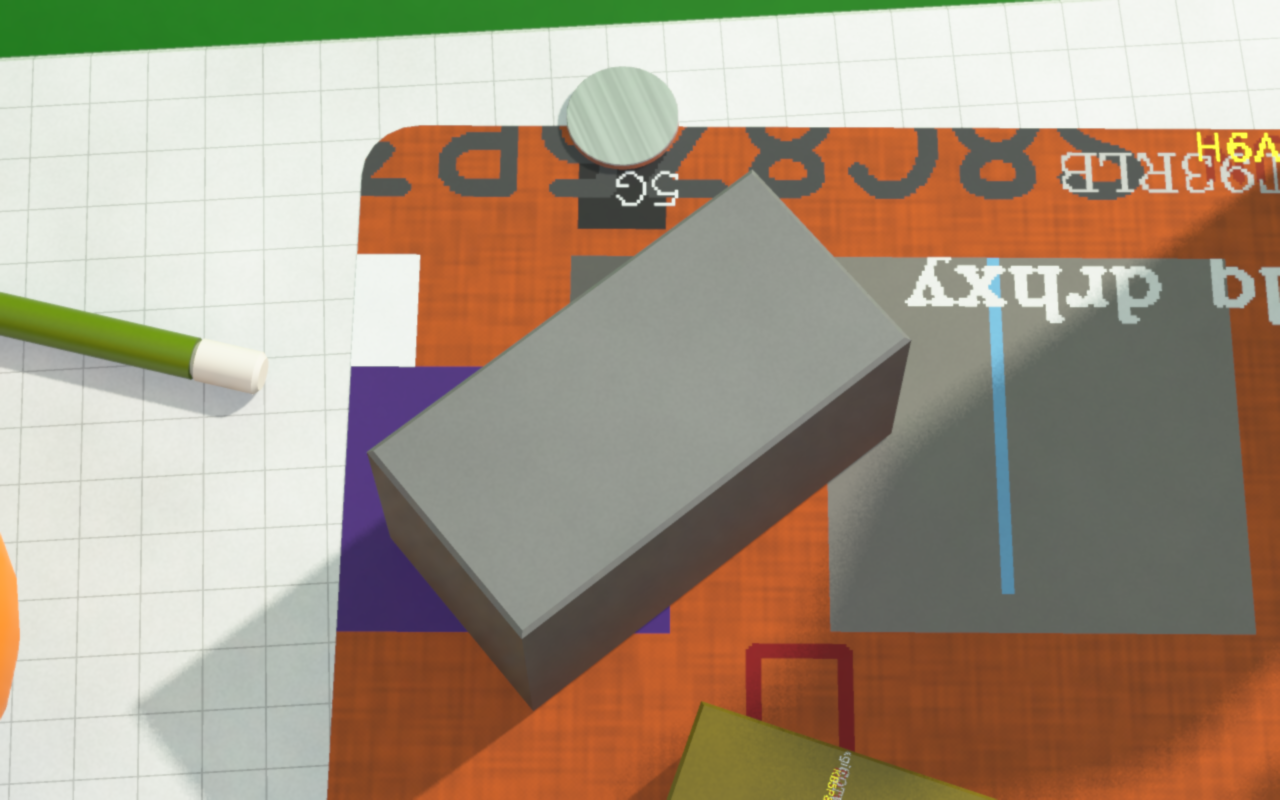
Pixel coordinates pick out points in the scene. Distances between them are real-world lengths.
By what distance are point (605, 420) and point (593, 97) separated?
99 mm

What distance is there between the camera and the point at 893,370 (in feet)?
1.581

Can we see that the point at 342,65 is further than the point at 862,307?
Yes

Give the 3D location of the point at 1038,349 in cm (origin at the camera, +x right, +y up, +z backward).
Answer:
(7.8, 1.0, -52.3)

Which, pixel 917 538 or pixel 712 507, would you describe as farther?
pixel 917 538

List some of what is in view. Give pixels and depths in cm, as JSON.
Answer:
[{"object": "block", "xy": [641, 437], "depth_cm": 46.7}]

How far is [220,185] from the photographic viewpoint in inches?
21.20

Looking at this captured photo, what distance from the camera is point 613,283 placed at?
0.478 meters

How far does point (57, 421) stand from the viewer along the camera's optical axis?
0.519 metres

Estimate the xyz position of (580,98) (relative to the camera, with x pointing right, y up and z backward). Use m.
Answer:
(-0.012, 0.061, -0.543)

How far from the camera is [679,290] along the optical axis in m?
0.478

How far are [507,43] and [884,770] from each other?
0.178 metres

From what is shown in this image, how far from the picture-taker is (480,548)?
45.9 cm

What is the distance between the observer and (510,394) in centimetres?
47.0

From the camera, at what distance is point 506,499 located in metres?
0.462

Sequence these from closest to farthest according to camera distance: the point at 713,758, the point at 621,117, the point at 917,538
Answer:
the point at 713,758 < the point at 917,538 < the point at 621,117

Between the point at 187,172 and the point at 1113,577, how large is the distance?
7.91 inches

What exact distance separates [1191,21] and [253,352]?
0.669 feet
